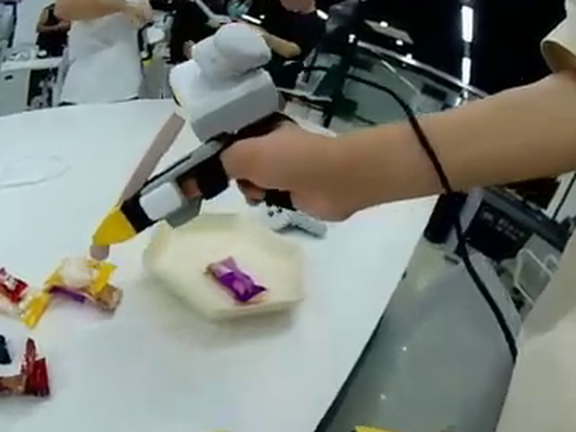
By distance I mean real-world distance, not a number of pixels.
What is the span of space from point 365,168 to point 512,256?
2814mm

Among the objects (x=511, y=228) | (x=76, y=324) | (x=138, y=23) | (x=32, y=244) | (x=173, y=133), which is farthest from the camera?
(x=511, y=228)

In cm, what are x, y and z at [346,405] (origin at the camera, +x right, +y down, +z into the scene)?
(6.6, 20.8, 32.9)

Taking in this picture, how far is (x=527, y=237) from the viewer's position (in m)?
2.255

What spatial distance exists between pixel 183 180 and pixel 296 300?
216 millimetres

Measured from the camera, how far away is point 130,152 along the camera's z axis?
27.90 inches

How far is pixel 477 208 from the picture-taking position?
2.522 metres

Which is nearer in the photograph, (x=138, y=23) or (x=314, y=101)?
(x=138, y=23)

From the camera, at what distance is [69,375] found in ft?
0.737

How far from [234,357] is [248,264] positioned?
0.527 feet

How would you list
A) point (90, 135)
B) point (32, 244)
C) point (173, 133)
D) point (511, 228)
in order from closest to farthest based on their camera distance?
1. point (173, 133)
2. point (32, 244)
3. point (90, 135)
4. point (511, 228)

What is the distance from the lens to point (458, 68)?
4.669m

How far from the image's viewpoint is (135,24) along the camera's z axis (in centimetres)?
107.3

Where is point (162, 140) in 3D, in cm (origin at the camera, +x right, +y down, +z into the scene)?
(-9.7, -6.2, 24.9)

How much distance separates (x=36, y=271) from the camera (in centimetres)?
31.4

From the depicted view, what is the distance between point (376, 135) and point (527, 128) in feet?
0.357

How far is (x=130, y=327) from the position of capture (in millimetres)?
299

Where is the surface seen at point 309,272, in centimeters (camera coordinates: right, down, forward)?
(3.2, 8.3, 49.1)

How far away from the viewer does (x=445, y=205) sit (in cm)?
293.1

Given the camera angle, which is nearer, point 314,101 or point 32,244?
point 32,244

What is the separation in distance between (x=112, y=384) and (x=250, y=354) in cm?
14.2

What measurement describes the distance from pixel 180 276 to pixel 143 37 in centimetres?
117.3
